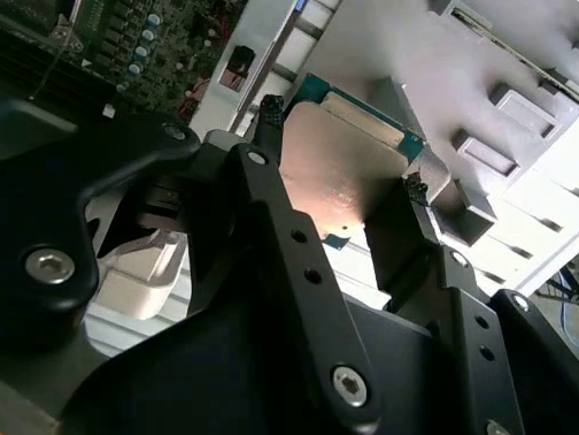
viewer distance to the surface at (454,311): 93 millimetres
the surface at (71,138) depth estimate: 89 millimetres
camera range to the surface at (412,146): 143 millimetres
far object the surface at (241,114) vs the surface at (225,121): The surface at (241,114)
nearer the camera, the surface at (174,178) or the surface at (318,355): The surface at (318,355)
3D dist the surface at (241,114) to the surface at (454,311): 300 millimetres
